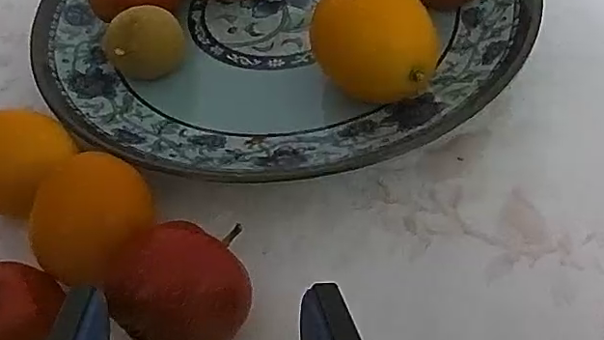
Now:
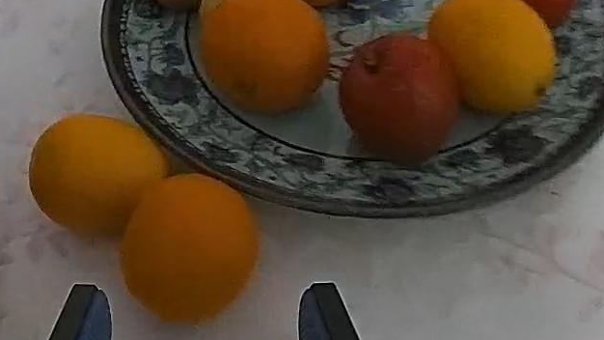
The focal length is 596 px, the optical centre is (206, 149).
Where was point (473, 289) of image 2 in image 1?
[373, 252]
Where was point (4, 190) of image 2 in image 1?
out of view
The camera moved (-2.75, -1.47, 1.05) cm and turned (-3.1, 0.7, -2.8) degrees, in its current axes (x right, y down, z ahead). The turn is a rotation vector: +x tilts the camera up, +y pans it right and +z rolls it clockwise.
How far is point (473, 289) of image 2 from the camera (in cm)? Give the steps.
Same point in image 1: (373, 252)
Lens distortion: too large to triangulate
Depth by eye ≈ 13.5 cm
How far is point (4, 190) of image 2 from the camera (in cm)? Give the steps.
Same point in image 1: out of view, so can't triangulate
Depth by eye ≈ 18.0 cm
